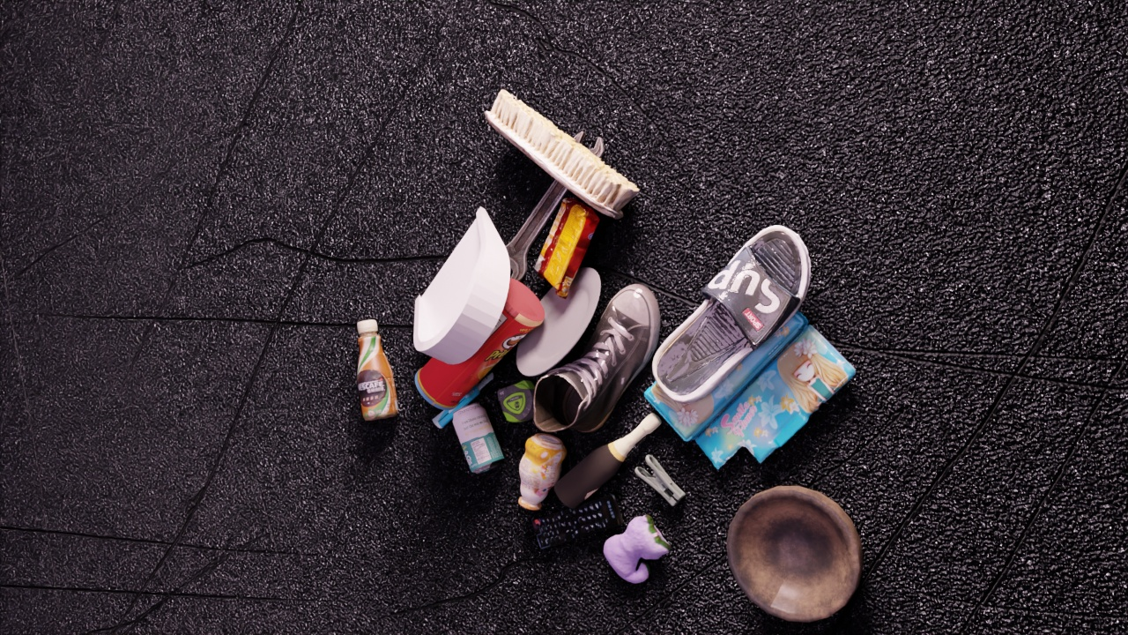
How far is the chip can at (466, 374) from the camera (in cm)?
120.2
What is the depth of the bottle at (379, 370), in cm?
136.0
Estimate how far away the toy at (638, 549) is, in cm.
113.4
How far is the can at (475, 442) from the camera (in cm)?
125.7
